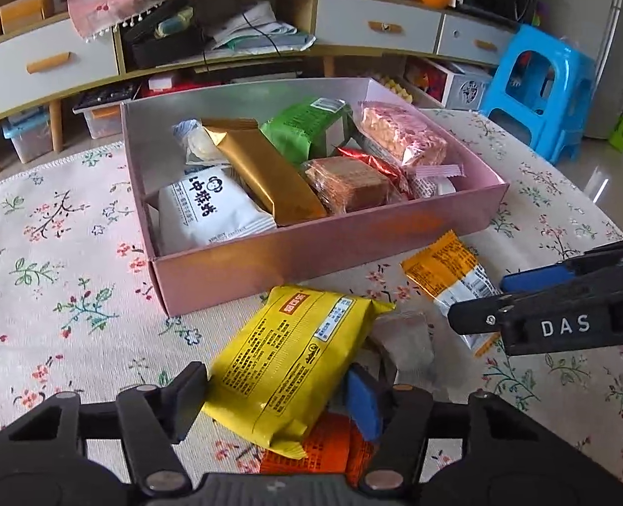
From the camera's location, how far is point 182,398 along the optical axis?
3.97 inches

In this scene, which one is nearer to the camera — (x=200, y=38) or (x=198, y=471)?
(x=198, y=471)

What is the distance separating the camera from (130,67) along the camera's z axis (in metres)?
0.79

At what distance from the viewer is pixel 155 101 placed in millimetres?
268

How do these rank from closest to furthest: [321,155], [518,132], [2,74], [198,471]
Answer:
[198,471]
[321,155]
[2,74]
[518,132]

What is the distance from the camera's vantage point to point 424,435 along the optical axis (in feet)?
0.24

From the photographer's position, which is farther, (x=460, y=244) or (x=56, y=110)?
(x=56, y=110)

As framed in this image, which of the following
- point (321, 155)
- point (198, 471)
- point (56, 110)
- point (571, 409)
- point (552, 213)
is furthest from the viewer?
point (56, 110)

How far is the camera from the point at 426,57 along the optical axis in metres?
1.24

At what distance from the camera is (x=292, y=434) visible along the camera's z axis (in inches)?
4.61

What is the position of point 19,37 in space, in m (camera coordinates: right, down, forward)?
(-0.670, -0.548, 0.560)

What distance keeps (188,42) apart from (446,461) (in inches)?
38.60

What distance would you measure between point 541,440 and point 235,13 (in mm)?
1120

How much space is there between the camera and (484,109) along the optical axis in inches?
48.40

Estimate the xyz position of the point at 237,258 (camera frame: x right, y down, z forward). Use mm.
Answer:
(-34, 2, 170)

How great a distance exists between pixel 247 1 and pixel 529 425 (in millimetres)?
1129

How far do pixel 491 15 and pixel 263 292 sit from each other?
4.613 ft

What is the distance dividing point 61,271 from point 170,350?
3.78 inches

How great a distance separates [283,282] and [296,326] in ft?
0.19

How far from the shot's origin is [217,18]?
0.88 meters

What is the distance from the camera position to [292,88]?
0.32m

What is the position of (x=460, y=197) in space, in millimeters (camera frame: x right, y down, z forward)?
(96, -37, 223)

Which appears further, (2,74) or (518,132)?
(518,132)
